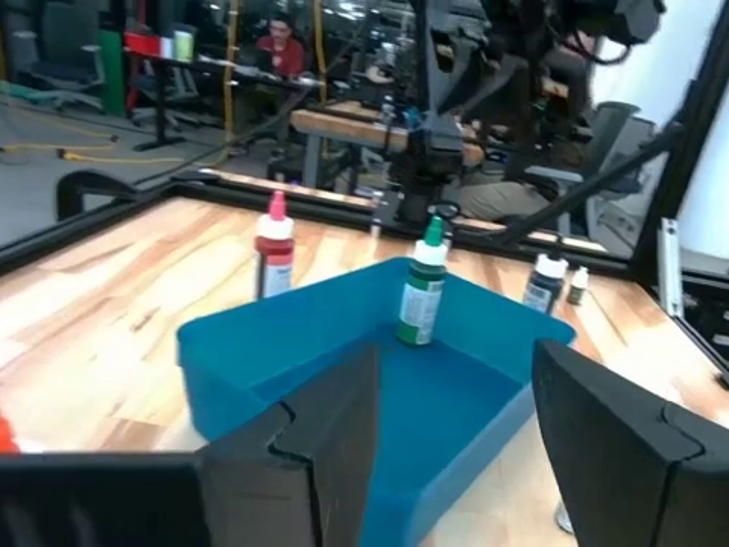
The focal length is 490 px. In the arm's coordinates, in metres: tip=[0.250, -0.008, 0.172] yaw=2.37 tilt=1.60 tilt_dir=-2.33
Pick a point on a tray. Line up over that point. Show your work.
Tray: pixel (436, 398)
Where the gripper would land: below the picture
Gap right in the picture ≈ 0.035 m
Gap up in the picture ≈ 0.249 m
Picture right, in the arm's axes = (cos(yaw), sin(yaw)) = (cos(2.37), sin(2.37)) = (-0.717, 0.697)
Picture up, in the arm's axes = (-sin(yaw), cos(yaw)) = (-0.697, -0.717)
Move = gap right × picture right + gap up × picture up = 0.035 × (-0.717, 0.697) + 0.249 × (-0.697, -0.717) = (-0.199, -0.154) m
New position = tip + move = (0.250, -0.008) + (-0.199, -0.154) = (0.051, -0.162) m
Length of the move = √((-0.199)² + (-0.154)²) = 0.252 m
Lined up before the move (within 0.02 m)? 0.252 ≥ 0.02, so no
